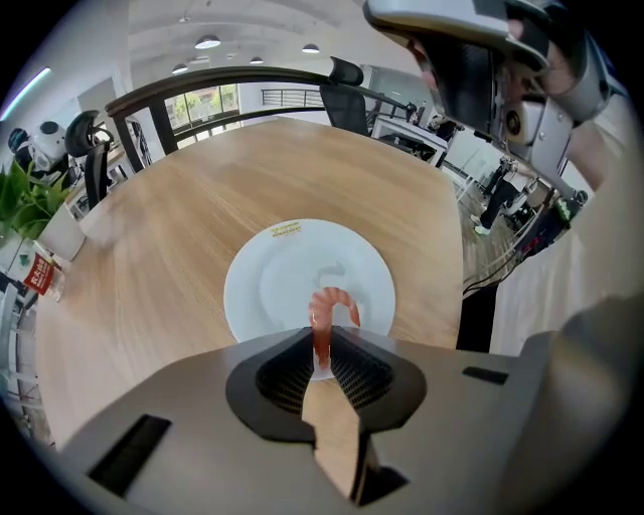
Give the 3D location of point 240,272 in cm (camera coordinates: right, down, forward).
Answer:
(-7.6, 1.6, 13.5)

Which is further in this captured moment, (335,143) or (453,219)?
(335,143)

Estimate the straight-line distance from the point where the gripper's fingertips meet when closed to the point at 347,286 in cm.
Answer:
4.7

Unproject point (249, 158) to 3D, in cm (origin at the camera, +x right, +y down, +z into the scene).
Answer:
(-16.1, -21.8, 29.1)

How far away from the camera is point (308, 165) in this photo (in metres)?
0.288

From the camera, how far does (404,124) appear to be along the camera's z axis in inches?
51.87

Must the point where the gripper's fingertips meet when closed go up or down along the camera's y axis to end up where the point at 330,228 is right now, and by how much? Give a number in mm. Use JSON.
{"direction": "up", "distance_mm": 84}

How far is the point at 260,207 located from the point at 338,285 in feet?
0.492

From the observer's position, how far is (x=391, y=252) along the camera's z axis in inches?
7.14

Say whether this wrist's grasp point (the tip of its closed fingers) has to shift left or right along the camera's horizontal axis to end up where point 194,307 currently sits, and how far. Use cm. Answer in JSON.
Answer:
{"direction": "left", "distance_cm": 12.7}

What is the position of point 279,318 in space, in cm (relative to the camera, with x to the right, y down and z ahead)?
(-3.6, 5.5, 12.4)

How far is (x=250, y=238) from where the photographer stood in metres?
0.168

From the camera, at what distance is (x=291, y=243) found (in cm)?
16.2

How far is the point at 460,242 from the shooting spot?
0.710 feet

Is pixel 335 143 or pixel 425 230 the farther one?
pixel 335 143

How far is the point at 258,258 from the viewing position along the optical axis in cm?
14.7

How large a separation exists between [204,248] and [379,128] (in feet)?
6.589

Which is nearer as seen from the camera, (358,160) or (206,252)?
(206,252)

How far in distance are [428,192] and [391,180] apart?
0.098 m

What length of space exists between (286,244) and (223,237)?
0.261 feet

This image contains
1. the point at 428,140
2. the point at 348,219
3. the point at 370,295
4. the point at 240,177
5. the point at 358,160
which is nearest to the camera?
the point at 370,295

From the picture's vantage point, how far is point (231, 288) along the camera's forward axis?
0.411ft

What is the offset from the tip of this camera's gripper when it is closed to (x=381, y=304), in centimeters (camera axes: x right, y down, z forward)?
(5.1, -0.6, 2.8)

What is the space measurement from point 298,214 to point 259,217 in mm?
52

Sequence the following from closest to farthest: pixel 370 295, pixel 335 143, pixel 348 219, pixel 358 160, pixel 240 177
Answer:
pixel 370 295 → pixel 348 219 → pixel 240 177 → pixel 358 160 → pixel 335 143

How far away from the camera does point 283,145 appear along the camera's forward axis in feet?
1.151

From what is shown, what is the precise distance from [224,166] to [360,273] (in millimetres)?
340
